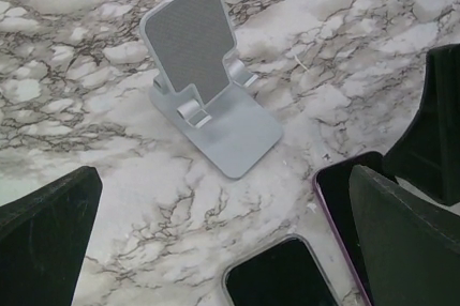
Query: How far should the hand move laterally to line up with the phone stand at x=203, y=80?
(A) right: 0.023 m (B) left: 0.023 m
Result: (B) left: 0.023 m
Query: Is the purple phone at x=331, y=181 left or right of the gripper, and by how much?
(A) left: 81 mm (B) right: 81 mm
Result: (B) right: 81 mm
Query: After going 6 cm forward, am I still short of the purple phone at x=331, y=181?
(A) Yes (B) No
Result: (A) Yes
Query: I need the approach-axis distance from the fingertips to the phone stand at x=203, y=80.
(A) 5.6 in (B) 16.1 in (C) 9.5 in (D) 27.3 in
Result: (A) 5.6 in
